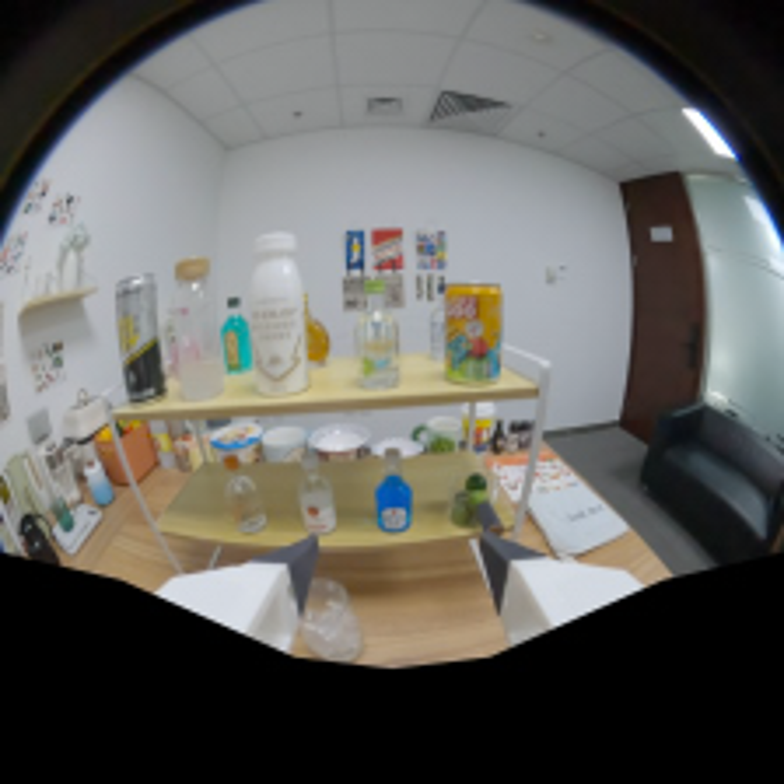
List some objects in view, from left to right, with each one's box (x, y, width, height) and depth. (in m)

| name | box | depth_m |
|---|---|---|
| two-tier shelf rack | [105, 346, 445, 228] | 0.337 |
| clear glass bottle | [172, 259, 52, 143] | 0.240 |
| teal bottle | [220, 298, 32, 76] | 0.353 |
| clear glass bottle | [224, 455, 42, 77] | 0.299 |
| white bottle | [252, 231, 56, 165] | 0.242 |
| clear glass bottle | [298, 452, 38, 84] | 0.305 |
| clear plastic cup | [301, 578, 63, 84] | 0.232 |
| clear glass bottle | [304, 294, 25, 74] | 0.365 |
| white bowl | [308, 424, 63, 38] | 0.766 |
| clear glass bottle | [354, 280, 45, 108] | 0.261 |
| white bowl | [371, 438, 53, 20] | 0.786 |
| blue bottle | [374, 448, 39, 84] | 0.311 |
| yellow drink can | [444, 284, 60, 101] | 0.252 |

